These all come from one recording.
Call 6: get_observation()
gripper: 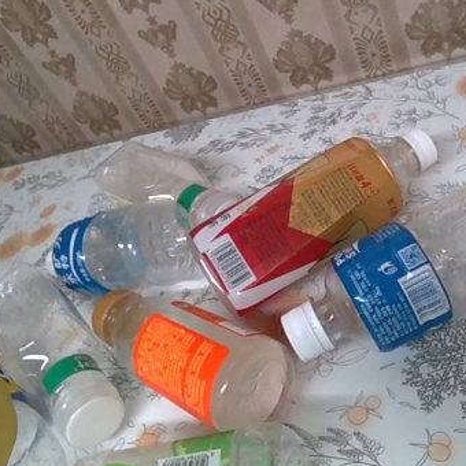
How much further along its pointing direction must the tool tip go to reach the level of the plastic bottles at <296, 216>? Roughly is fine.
about 24 cm

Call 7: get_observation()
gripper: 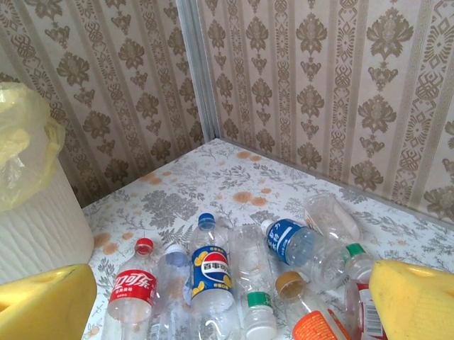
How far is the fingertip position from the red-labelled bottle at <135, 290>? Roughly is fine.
about 34 cm

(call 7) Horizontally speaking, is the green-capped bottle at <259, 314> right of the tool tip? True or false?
true

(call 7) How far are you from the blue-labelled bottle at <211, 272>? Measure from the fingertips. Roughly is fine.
about 31 cm

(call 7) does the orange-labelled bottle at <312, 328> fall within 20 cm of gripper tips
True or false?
false

